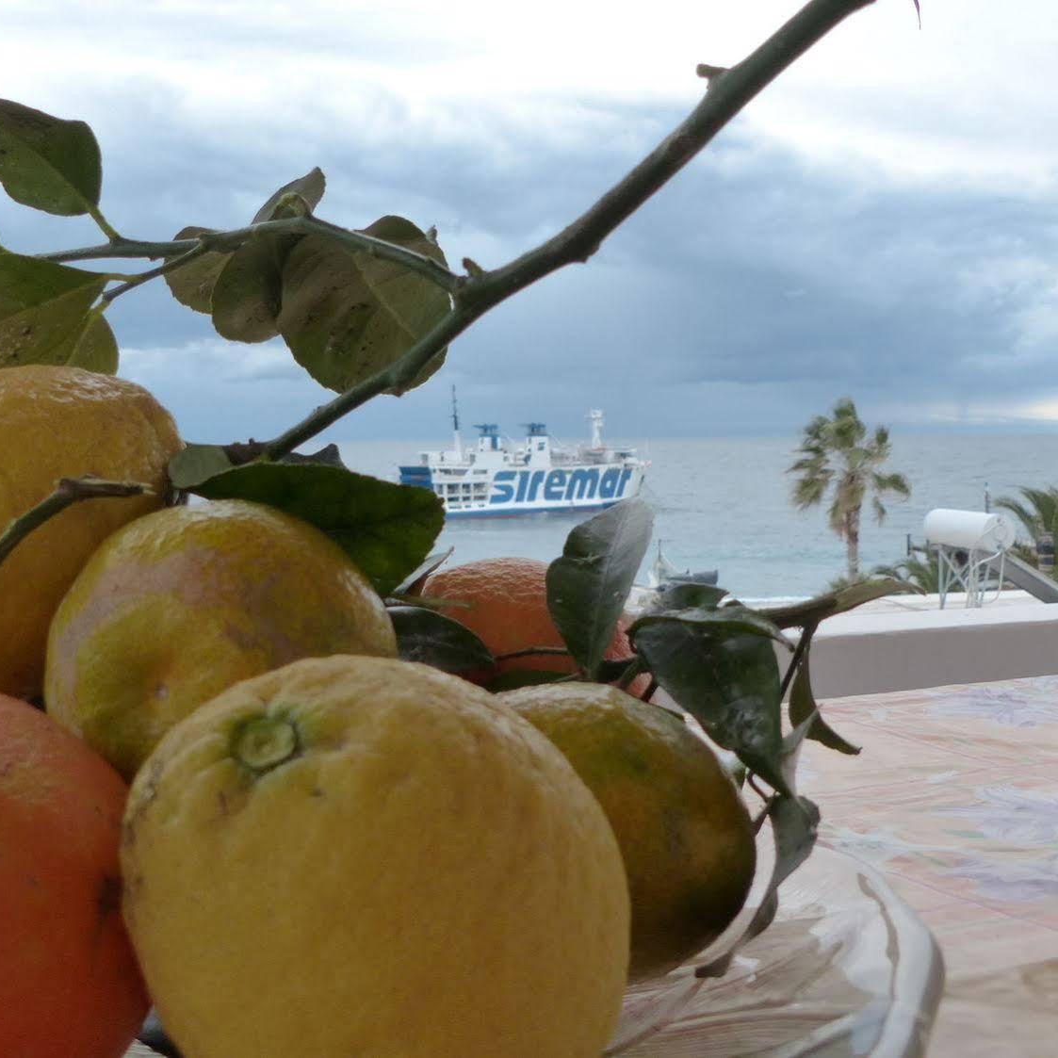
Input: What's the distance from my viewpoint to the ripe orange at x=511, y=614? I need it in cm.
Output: 34.7 cm
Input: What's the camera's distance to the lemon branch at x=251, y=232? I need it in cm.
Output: 32.2 cm
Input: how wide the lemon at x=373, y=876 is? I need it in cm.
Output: 6.8 cm
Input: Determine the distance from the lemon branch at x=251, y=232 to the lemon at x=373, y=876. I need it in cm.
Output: 15.7 cm
